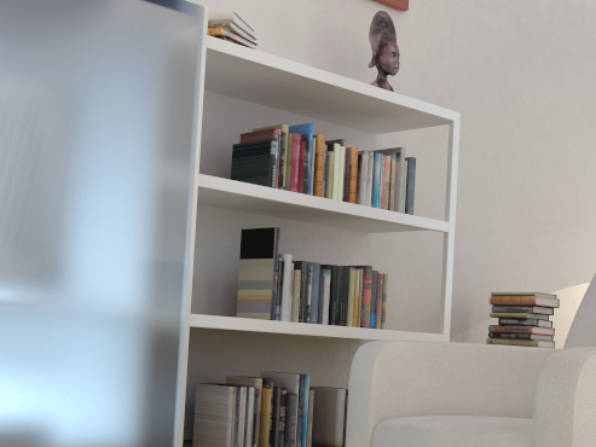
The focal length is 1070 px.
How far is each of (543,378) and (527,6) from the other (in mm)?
3955

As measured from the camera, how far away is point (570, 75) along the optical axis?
239 inches

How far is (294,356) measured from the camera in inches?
176

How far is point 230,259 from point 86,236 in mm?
1333

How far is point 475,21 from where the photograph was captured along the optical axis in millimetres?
5468

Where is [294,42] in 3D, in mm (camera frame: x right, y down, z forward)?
(-19, -751, 4547)

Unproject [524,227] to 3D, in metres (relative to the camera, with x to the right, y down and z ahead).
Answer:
(1.17, 0.03, 5.71)

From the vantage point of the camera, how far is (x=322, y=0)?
15.4ft

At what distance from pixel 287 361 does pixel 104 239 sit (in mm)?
1619

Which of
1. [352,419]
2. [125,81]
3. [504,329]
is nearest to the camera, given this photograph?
[352,419]

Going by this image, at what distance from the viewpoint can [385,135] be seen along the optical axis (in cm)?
494

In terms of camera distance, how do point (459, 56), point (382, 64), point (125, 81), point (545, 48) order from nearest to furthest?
1. point (125, 81)
2. point (382, 64)
3. point (459, 56)
4. point (545, 48)

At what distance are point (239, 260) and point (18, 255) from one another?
131 centimetres

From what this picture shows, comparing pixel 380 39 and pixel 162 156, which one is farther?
pixel 380 39

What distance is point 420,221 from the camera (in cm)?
436

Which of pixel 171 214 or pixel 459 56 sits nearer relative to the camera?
pixel 171 214

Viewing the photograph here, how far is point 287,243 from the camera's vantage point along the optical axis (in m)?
4.47

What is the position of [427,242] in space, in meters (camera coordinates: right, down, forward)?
(0.61, 0.09, 5.13)

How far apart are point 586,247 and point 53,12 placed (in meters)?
4.01

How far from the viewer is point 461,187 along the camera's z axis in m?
5.33

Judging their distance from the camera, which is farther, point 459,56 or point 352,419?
point 459,56

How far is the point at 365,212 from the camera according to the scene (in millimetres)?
4129

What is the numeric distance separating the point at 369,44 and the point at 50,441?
2.67 metres
